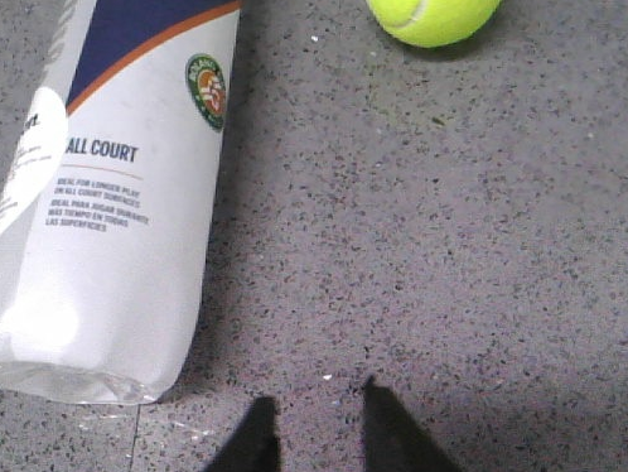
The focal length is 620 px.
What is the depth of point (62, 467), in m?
0.236
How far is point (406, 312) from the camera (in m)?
0.255
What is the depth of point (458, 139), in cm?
29.1
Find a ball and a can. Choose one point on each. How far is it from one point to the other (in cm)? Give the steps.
Ball: at (436, 9), depth ≈ 27.7 cm
Can: at (114, 194), depth ≈ 20.3 cm
Offset in the image plane ≈ 15.0 cm
Depth offset = 27.7 - 20.3 = 7.4 cm
Distance = √(offset in the image plane² + depth offset²) = √(15.0² + 7.4²) = 16.7 cm
